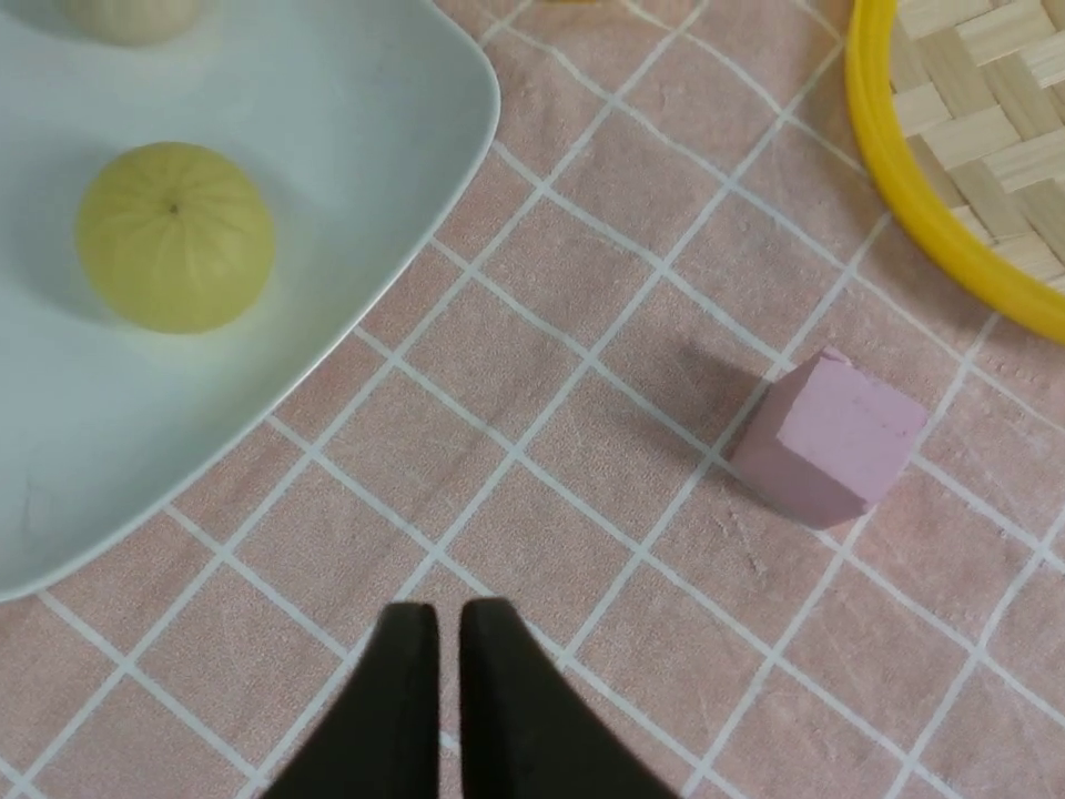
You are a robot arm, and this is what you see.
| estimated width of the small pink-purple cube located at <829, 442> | 0.042 m |
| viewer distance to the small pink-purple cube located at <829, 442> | 0.281 m |
